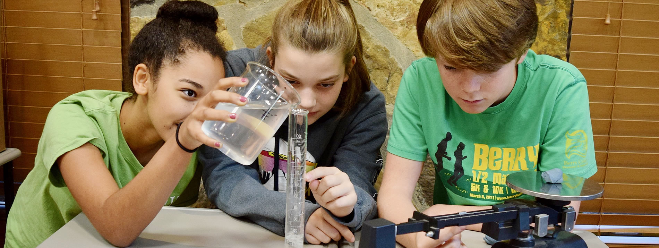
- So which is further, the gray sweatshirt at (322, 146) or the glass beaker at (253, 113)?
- the gray sweatshirt
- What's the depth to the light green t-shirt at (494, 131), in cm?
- approx. 120.4 cm
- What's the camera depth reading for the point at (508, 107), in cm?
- approx. 118.8 cm
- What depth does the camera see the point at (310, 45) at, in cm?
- approx. 119.1 cm
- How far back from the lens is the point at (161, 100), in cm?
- approx. 119.6 cm
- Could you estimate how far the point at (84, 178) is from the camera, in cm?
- approx. 108.8 cm
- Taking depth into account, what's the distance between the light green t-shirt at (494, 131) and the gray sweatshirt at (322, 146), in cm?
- approx. 35.5 cm
